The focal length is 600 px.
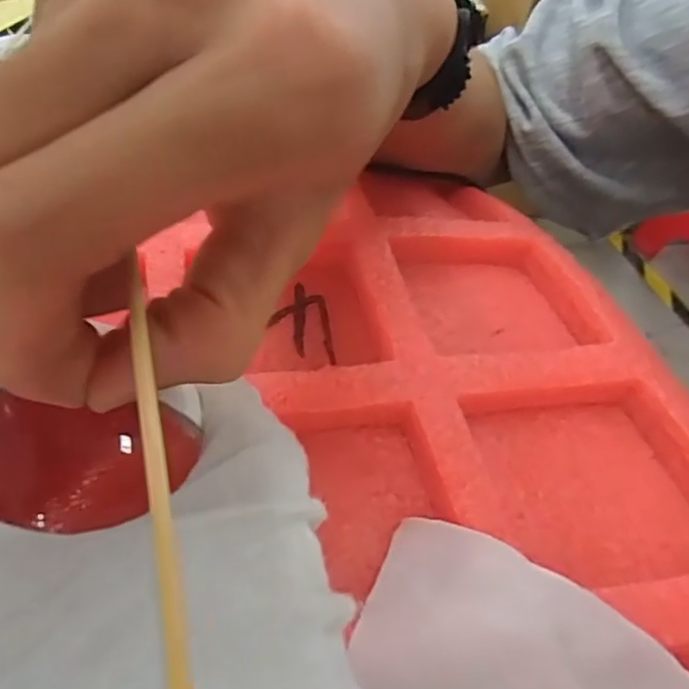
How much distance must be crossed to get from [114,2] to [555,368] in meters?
0.18

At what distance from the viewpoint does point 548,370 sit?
215 mm

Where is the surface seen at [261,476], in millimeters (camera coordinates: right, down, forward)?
(-17, 24, 119)

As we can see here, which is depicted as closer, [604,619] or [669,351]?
[604,619]

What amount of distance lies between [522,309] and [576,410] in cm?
4.5

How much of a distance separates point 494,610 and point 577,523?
50mm

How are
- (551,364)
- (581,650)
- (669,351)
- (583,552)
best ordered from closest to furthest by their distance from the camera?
(581,650) < (583,552) < (551,364) < (669,351)

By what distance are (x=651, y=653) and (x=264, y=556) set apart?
0.348 feet

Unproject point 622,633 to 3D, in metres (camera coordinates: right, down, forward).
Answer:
(0.061, 0.064, 0.168)

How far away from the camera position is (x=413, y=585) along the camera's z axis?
0.17 metres

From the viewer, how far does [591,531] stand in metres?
0.20

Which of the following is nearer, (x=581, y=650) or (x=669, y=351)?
(x=581, y=650)

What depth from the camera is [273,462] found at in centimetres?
12.2

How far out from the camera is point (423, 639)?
0.16m

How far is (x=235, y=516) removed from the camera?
112mm

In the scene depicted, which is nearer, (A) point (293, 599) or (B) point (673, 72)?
(A) point (293, 599)

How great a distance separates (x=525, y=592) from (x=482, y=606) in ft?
0.04

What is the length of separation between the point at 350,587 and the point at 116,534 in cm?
8.9

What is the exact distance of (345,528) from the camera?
185 millimetres

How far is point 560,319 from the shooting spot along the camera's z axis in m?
0.25

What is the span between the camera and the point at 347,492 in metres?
0.19

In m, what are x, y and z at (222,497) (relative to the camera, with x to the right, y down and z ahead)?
(-0.024, 0.027, 0.113)

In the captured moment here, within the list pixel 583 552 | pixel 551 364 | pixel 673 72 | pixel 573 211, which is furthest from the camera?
pixel 573 211
